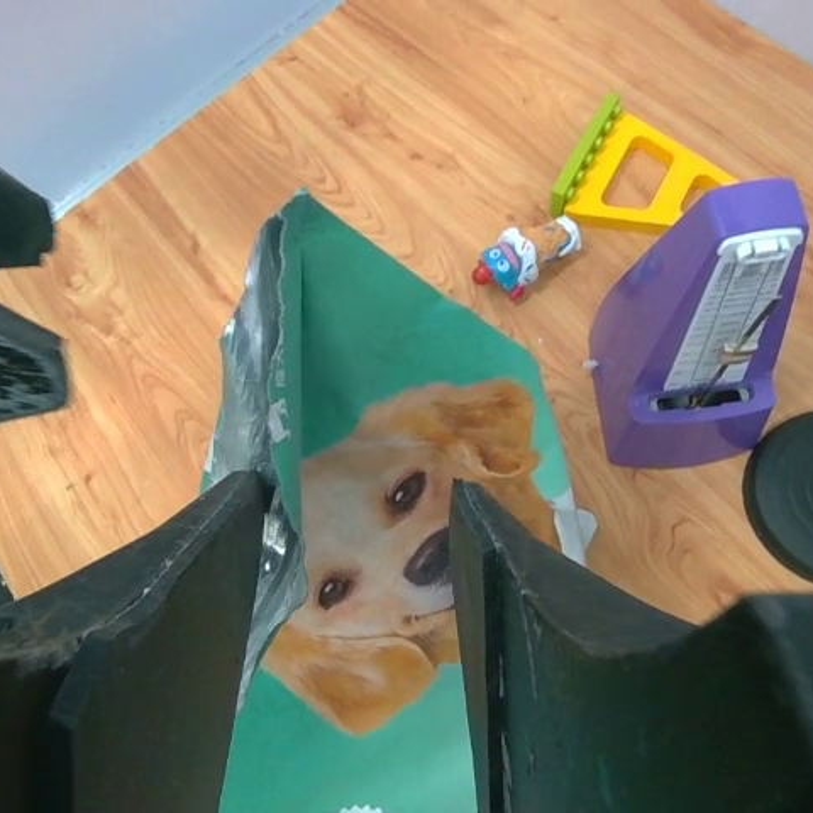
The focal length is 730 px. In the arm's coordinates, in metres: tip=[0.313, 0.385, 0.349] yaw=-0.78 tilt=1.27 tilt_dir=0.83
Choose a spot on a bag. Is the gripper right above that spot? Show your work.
Bag: pixel (387, 402)
Spot straight below the gripper: (388, 539)
Gap right in the image ≈ 0.004 m
Gap up in the image ≈ 0.029 m
Image right, in the arm's axes = (cos(yaw), sin(yaw)) = (cos(-0.78), sin(-0.78)) = (0.711, -0.703)
Image up, in the arm's axes = (-sin(yaw), cos(yaw)) = (0.703, 0.711)
Move = gap right · image right + gap up · image up = 0.004 · (0.711, -0.703) + 0.029 · (0.703, 0.711) = (0.023, 0.018) m
New position = tip + move = (0.313, 0.385) + (0.023, 0.018) = (0.336, 0.403) m
Distance to move = √(0.023² + 0.018²) = 0.029 m
Lined up (within 0.02 m)? 0.029 ≥ 0.02, so no
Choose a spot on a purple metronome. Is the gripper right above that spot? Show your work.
Purple metronome: pixel (686, 337)
Spot straight below the gripper: (388, 539)
Gap right in the image ≈ 0.131 m
Gap up in the image ≈ 0.128 m
Image right, in the arm's axes = (cos(yaw), sin(yaw)) = (cos(-0.78), sin(-0.78)) = (0.711, -0.703)
Image up, in the arm's axes = (-sin(yaw), cos(yaw)) = (0.703, 0.711)
Move = gap right · image right + gap up · image up = 0.131 · (0.711, -0.703) + 0.128 · (0.703, 0.711) = (0.183, -0.001) m
New position = tip + move = (0.313, 0.385) + (0.183, -0.001) = (0.496, 0.384) m
Distance to move = √(0.183² + (-0.001)²) = 0.183 m
Lined up (within 0.02 m)? 0.183 ≥ 0.02, so no
